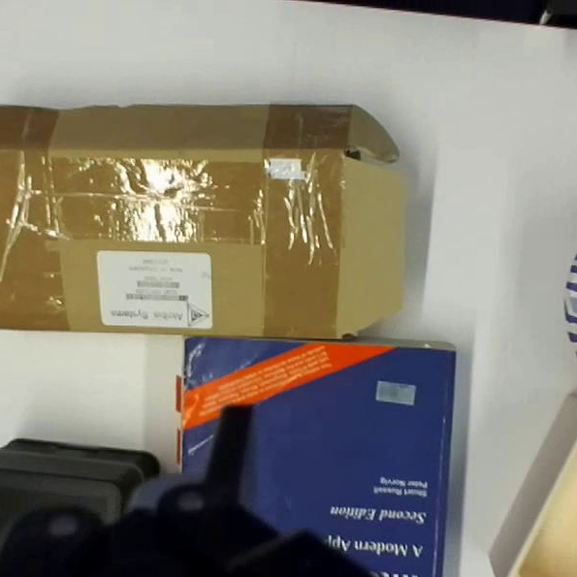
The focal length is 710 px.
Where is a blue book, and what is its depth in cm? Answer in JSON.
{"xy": [351, 399], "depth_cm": 48.3}
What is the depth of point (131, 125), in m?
0.452
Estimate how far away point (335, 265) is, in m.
0.446
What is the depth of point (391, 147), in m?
0.466
